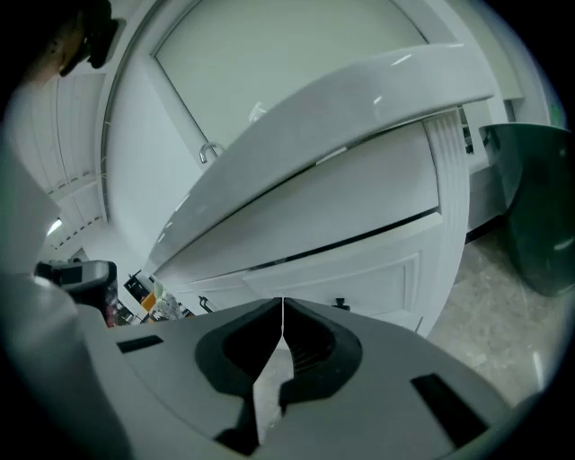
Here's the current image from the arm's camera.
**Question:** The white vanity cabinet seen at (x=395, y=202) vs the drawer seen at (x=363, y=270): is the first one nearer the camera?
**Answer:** yes

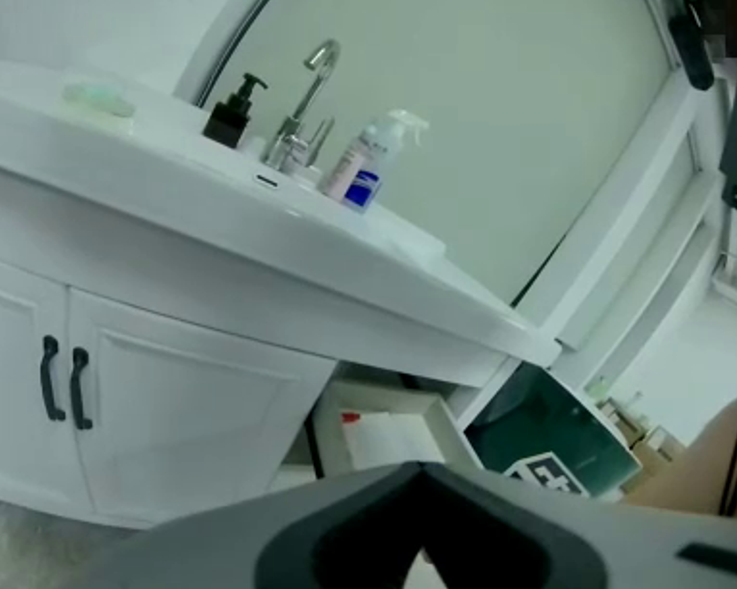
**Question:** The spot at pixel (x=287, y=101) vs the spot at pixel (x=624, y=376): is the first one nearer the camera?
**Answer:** yes

